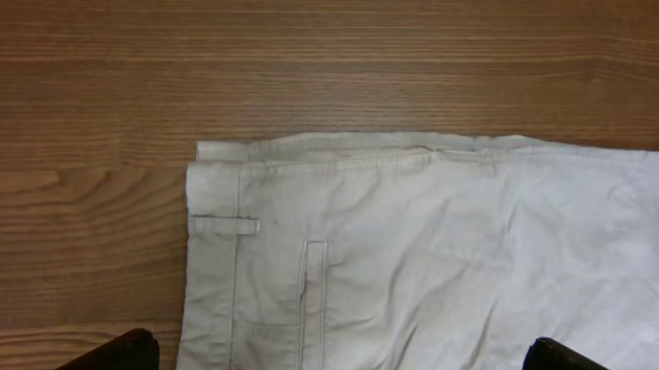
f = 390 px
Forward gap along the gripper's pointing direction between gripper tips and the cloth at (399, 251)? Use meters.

0.222 meters.

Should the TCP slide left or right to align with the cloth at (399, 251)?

Right.

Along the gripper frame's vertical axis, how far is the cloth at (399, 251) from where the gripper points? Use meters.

0.107 meters down.

